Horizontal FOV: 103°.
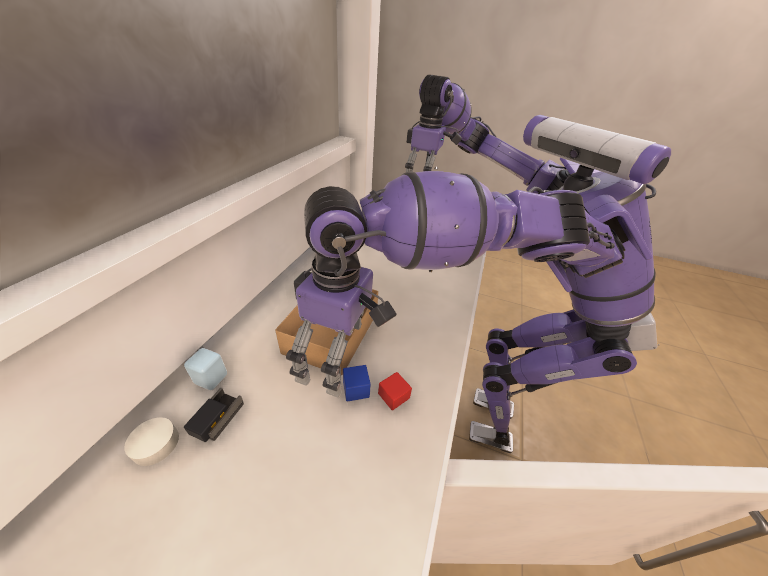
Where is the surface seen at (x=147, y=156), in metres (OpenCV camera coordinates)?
(-0.366, -0.204, 0.470)

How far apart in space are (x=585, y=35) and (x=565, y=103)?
45.5 cm

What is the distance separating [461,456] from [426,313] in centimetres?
97.3

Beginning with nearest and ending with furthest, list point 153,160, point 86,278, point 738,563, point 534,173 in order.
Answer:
point 86,278 → point 153,160 → point 534,173 → point 738,563

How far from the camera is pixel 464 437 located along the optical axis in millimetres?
1512

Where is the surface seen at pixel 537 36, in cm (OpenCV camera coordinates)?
(124.3, -203.7, 245.8)

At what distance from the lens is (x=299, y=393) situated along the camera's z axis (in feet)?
2.071

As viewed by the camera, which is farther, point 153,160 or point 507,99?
point 507,99

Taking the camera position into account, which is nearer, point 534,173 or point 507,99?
point 534,173

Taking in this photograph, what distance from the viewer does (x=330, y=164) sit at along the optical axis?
2.933 feet

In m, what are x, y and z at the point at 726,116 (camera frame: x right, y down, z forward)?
(2.662, -1.333, 2.359)

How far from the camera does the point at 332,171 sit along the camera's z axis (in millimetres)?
958

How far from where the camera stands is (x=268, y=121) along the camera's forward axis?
2.274 ft

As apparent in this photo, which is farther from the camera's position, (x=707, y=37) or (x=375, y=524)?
(x=707, y=37)

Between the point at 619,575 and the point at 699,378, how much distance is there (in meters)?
1.427

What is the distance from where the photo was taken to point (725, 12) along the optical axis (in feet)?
6.817

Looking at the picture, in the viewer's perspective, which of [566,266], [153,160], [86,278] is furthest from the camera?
[566,266]

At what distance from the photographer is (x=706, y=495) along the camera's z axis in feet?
2.041

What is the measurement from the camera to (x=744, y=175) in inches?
99.19

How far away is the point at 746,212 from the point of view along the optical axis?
104.42 inches

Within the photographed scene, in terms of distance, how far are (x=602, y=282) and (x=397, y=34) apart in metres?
3.013

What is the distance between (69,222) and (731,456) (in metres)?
2.625

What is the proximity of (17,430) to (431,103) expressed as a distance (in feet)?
3.225
